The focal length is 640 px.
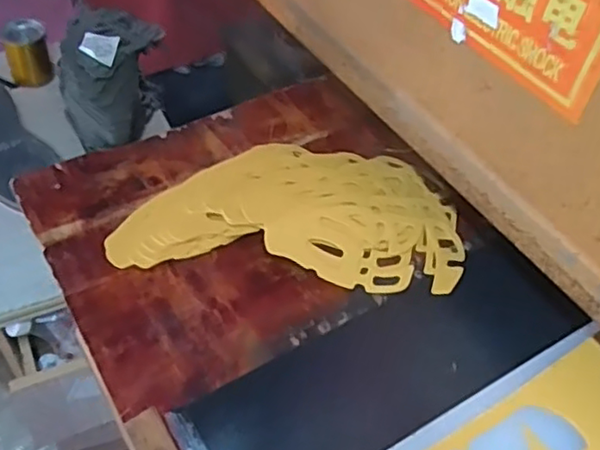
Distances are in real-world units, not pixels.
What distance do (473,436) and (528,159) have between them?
0.27 meters

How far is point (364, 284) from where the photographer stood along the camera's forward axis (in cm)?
71.0

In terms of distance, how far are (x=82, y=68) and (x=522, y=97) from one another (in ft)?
1.98

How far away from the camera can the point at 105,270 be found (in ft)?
2.31

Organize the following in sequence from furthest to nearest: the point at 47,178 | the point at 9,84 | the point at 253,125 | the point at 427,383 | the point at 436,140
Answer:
the point at 9,84, the point at 253,125, the point at 47,178, the point at 436,140, the point at 427,383

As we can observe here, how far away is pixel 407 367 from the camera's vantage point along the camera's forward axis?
0.65 metres

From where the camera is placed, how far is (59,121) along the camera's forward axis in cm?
109.8

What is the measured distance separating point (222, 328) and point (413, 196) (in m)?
0.29

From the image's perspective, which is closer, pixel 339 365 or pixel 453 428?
pixel 453 428

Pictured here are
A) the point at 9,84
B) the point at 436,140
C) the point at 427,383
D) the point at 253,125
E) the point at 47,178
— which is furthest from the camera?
the point at 9,84

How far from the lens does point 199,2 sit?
6.265 feet

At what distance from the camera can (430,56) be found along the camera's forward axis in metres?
0.68

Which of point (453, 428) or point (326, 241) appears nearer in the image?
point (453, 428)

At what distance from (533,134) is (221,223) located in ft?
1.14

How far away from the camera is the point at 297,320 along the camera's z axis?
0.68 m

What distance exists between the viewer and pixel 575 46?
531 mm

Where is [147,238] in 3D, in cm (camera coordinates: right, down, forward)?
(-17.1, 1.5, 71.4)

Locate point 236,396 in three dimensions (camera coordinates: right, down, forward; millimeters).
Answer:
(-62, 168, 620)

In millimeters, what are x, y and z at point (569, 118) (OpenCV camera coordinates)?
(235, -93, 554)

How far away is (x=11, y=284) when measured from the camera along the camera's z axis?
2.751 feet

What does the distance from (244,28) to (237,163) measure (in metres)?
0.32

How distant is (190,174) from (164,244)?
12.8 centimetres

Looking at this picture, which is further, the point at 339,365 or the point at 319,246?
the point at 319,246
